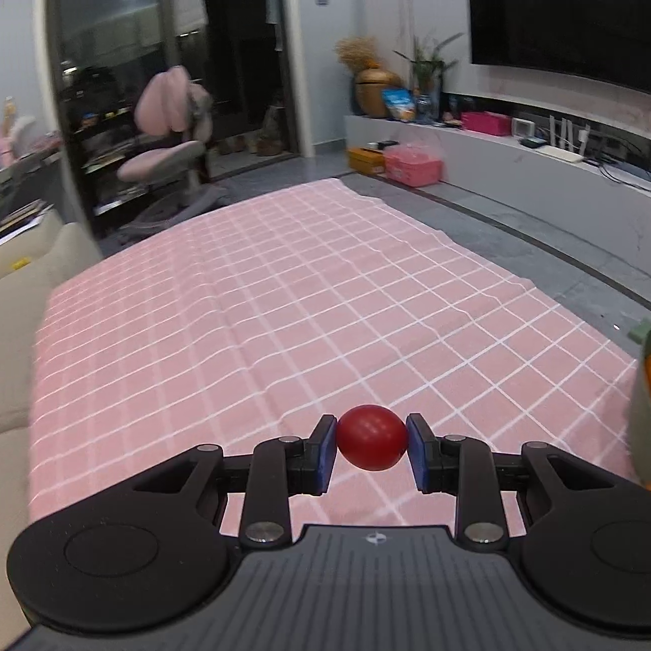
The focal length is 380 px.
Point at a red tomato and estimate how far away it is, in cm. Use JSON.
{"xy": [371, 437], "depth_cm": 13.2}
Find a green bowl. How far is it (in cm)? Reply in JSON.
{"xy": [646, 426], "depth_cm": 20.0}
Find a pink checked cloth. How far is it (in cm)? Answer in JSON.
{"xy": [273, 311], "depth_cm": 43.4}
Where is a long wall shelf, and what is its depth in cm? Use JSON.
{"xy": [624, 201], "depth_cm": 115.3}
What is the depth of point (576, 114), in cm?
134.0
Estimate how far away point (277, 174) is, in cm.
234.2
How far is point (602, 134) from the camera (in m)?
1.261
